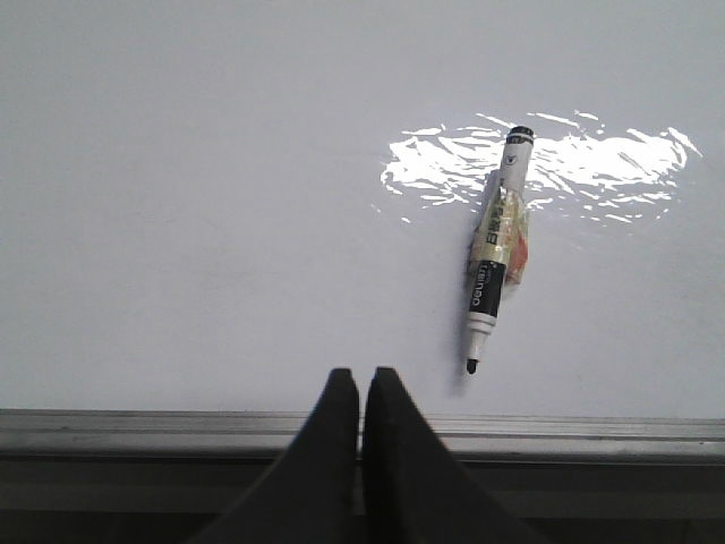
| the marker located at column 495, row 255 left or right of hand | right |
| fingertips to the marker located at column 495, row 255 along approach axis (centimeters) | 16.7 |
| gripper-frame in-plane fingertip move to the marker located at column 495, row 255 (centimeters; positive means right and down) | (7.0, 3.1) |
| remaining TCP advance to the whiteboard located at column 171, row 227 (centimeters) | 19.6 |
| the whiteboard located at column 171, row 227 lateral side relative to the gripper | left |
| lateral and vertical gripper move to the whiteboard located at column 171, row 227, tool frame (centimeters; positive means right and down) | (-10.2, 2.5) |
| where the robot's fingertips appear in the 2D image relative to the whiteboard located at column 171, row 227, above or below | below |
